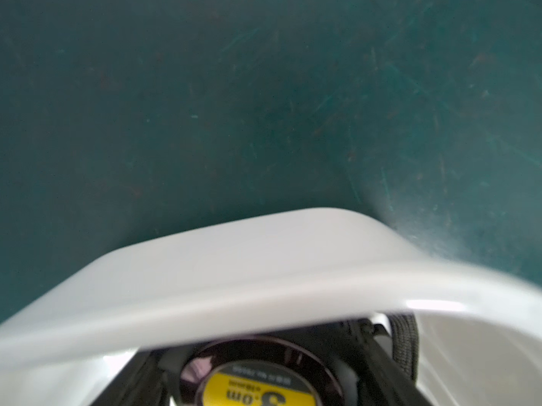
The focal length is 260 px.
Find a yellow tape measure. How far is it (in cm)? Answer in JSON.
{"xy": [259, 398], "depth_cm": 6.7}
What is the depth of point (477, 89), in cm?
8.5
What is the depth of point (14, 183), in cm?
10.0
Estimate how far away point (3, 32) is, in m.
0.086
